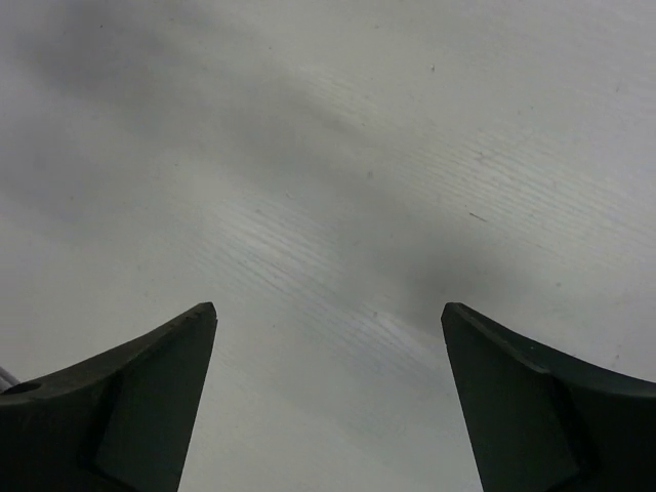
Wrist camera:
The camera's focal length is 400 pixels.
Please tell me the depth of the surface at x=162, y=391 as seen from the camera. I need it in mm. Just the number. 103
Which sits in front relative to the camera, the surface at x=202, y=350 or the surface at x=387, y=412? surface at x=202, y=350
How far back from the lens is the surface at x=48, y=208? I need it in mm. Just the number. 305
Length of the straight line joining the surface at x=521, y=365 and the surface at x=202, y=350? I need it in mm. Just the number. 97
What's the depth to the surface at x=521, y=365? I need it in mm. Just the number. 89
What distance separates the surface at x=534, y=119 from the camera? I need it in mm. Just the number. 203
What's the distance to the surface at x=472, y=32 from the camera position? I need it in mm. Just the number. 210
